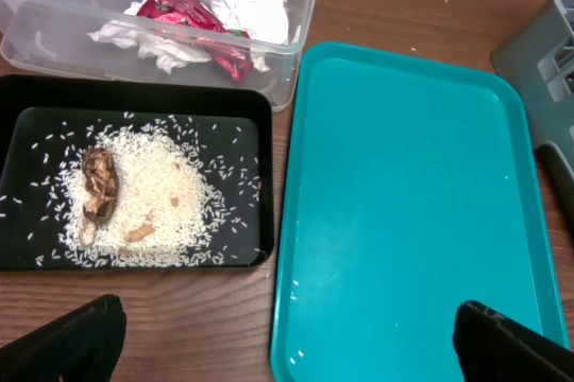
* **closer object to fingertips the black tray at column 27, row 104 vs the small brown food scrap at column 137, row 233:** the small brown food scrap
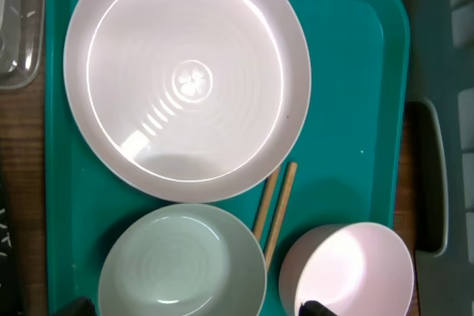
* **closer object to fingertips the white plate at column 189, row 68 vs the small white bowl at column 348, row 264:** the white plate
